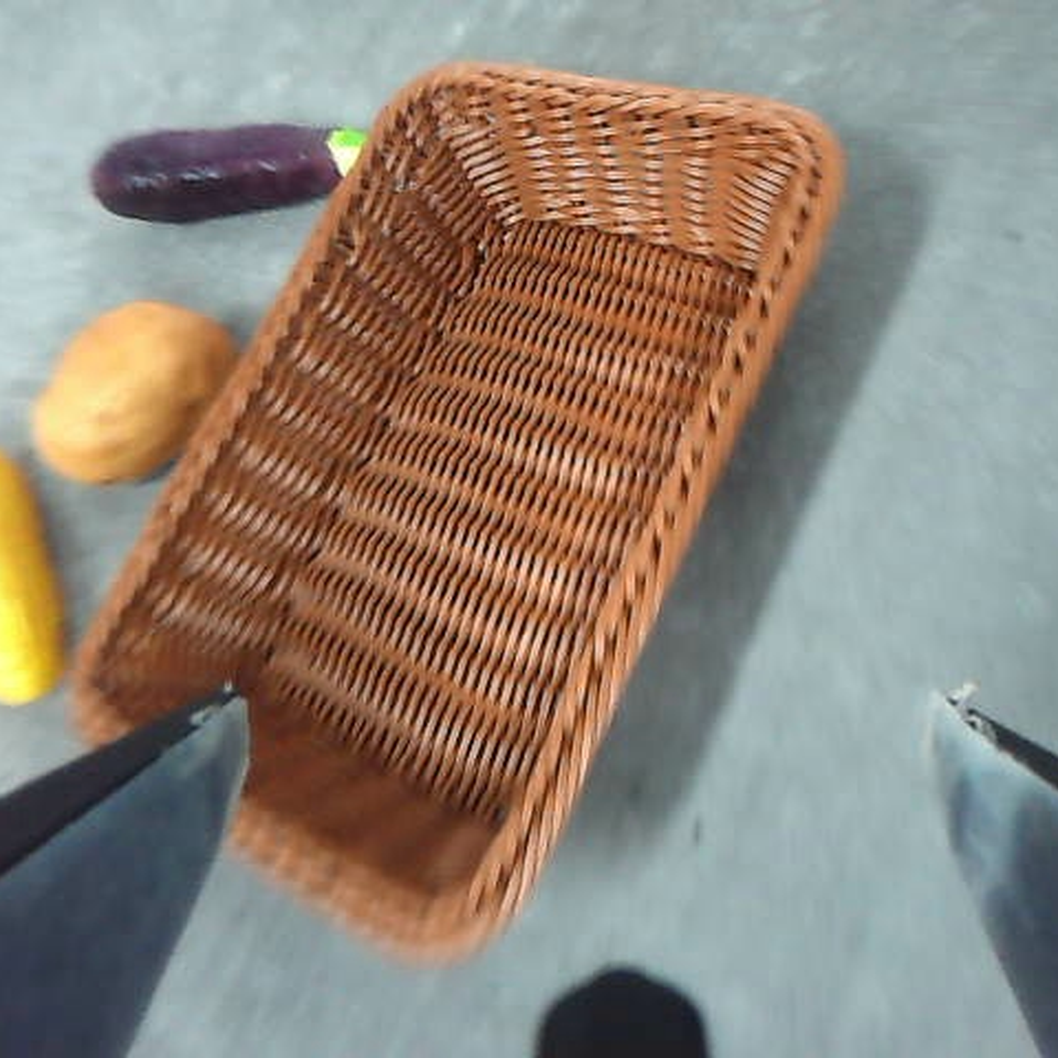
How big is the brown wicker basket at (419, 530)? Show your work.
Actual size ~ 27.5 cm
Opposite edges: (260, 860), (647, 87)
Size in the image = sqrt((647 - 260)**2 + (860 - 87)**2) = 864 px
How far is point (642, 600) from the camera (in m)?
0.29
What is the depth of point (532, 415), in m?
0.38
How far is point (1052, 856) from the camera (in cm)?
10.5
